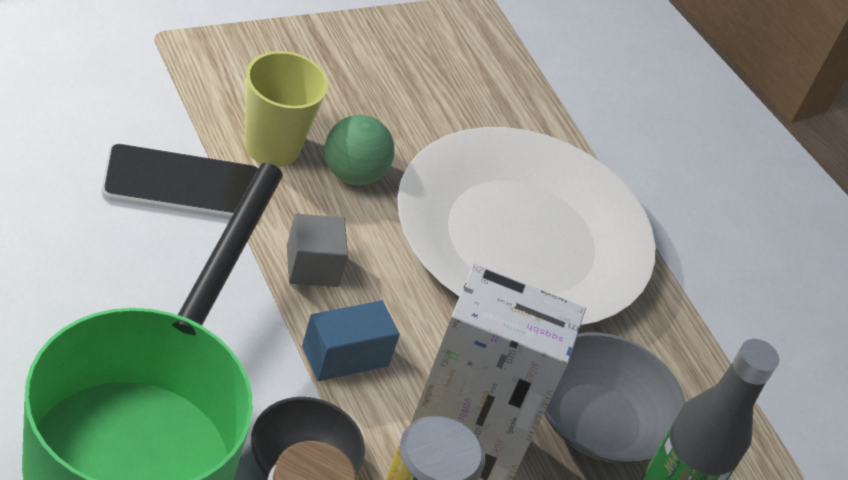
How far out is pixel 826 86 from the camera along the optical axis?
3095 millimetres

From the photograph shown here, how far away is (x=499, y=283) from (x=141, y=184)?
39.0 cm

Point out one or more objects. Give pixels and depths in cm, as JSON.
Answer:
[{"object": "cube", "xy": [317, 250], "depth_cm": 142.8}, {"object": "phone", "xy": [175, 180], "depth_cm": 149.6}]

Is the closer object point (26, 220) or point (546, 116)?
point (26, 220)

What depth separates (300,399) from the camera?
52.69 inches

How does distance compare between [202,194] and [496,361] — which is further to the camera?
[202,194]

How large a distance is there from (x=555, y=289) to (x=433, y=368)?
0.269 meters

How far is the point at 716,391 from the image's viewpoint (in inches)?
48.86

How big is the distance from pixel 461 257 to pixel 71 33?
45.0cm

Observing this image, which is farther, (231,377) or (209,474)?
(231,377)

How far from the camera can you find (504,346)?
4.070 feet

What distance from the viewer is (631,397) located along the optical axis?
145.0 centimetres

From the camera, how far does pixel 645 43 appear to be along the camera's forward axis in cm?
180.7

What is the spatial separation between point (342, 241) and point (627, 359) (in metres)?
0.275

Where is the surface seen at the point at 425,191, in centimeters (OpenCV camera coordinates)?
(0.1, -4.6, 155.1)

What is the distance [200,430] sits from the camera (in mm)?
1325

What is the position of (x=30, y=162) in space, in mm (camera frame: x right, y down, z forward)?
(-358, -71, 1482)

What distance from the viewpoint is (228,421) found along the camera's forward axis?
130.4 centimetres
